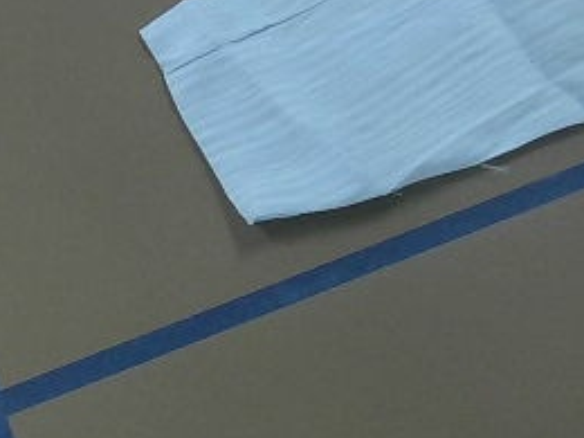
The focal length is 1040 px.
- the point at 129,84 depth value (centimeters): 42.1
- the point at 59,378 camera distance (centimeters): 38.0
- depth at the point at 230,39 (centimeters): 42.9
- lens-to-point at 412,275 distance (centimeters): 40.4
